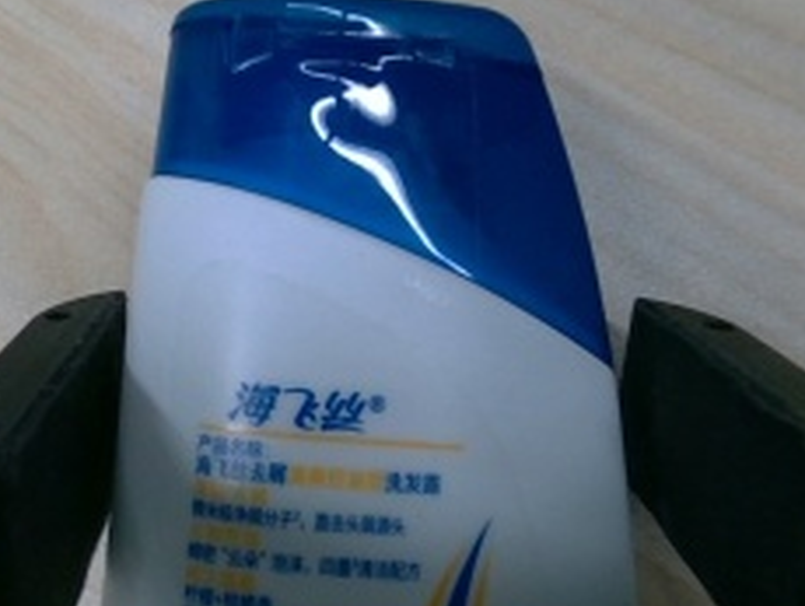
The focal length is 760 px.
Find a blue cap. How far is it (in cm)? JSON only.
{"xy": [355, 103], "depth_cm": 6.8}
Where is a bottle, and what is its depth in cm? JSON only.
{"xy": [369, 523], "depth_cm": 7.5}
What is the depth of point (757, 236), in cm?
10.7
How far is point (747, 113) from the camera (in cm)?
10.8
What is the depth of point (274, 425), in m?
0.077
